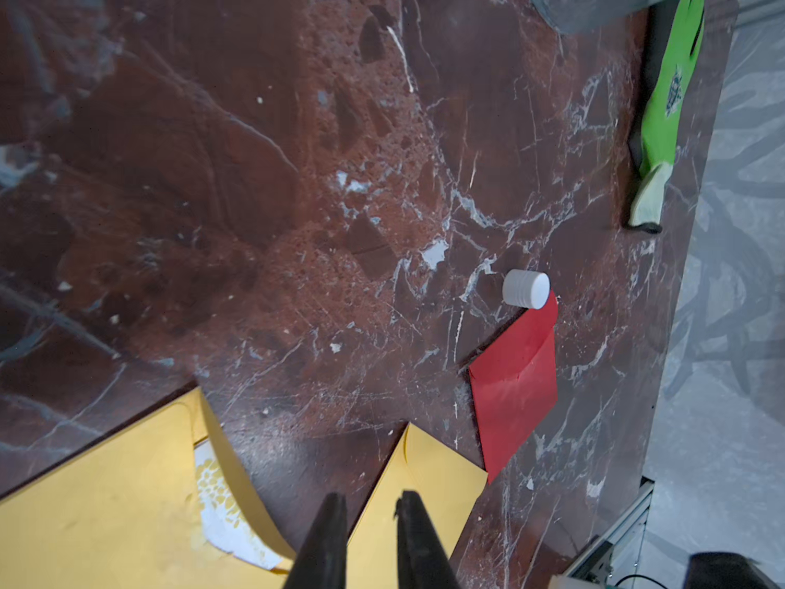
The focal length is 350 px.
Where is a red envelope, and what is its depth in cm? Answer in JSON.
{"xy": [515, 390], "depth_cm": 27.2}
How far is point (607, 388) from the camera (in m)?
0.415
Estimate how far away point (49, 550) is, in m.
0.113
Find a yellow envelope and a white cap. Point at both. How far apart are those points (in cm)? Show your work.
Yellow envelope: at (424, 468), depth ≈ 22.0 cm
White cap: at (525, 285), depth ≈ 23.6 cm
Difference in the image plane ≈ 12.9 cm
Depth difference = 23.6 − 22.0 = 1.6 cm
Straight-line distance = √(difference in the image plane² + depth difference²) = √(12.9² + 1.6²) = 13.0 cm
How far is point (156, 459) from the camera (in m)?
0.126
